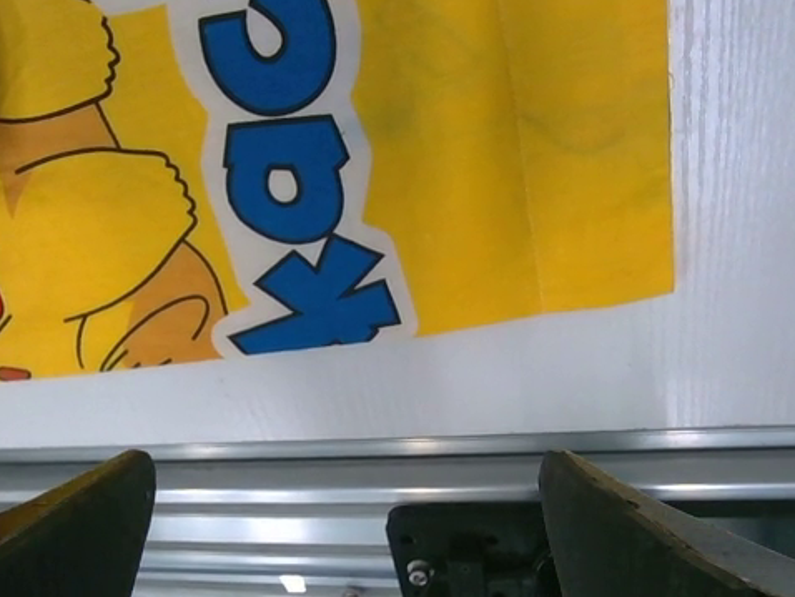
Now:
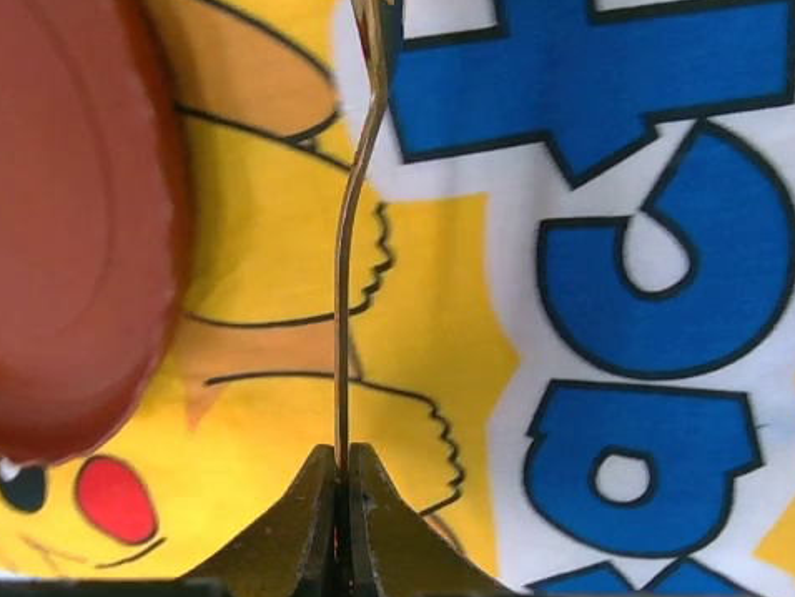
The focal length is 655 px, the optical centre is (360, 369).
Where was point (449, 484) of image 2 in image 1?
[188, 213]
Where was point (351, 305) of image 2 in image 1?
[99, 92]
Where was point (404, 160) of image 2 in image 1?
out of view
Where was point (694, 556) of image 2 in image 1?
[335, 232]
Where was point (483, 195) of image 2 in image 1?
[163, 5]
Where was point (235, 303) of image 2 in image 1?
[23, 102]
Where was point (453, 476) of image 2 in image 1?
[189, 206]
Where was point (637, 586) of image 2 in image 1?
[313, 264]
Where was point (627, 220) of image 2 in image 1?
[245, 12]
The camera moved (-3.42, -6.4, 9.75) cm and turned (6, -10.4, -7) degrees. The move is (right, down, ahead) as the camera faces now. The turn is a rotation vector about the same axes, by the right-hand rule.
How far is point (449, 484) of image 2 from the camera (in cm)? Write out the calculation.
Same point in image 1: (188, 213)
Lens distortion: small
Without the rotation = (188, 213) rotated by (-6, 10.4, 7) degrees = (328, 276)
Parallax in y = 276 - 484 = -208 px
Pixels from centre = 276 - 369 = -93 px
Depth = (focal length × move down - pixels from centre × move ahead) / parallax = (655 × (-6.4) - (-93) × 9.75) / (-208) = (-4192 - (-906.75)) / (-208) = -3285.25 / (-208) = 15.8 cm
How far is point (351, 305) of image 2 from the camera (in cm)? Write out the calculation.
Same point in image 1: (99, 92)
Lens distortion: small
Without the rotation = (99, 92) rotated by (-6, 10.4, 7) degrees = (264, 161)
Parallax in y = 161 - 305 = -144 px
Pixels from centre = 161 - 369 = -208 px
Depth = (focal length × move down - pixels from centre × move ahead) / parallax = (655 × (-6.4) - (-208) × 9.75) / (-144) = (-4192 - (-2028)) / (-144) = -2164 / (-144) = 15.0 cm
